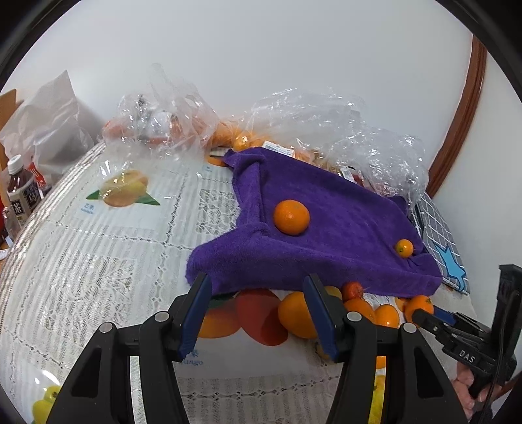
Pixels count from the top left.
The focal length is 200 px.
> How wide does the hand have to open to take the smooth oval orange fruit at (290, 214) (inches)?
1.6 inches
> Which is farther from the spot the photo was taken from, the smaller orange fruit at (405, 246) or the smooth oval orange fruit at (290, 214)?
The smaller orange fruit
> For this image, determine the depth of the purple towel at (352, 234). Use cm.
26.8 centimetres
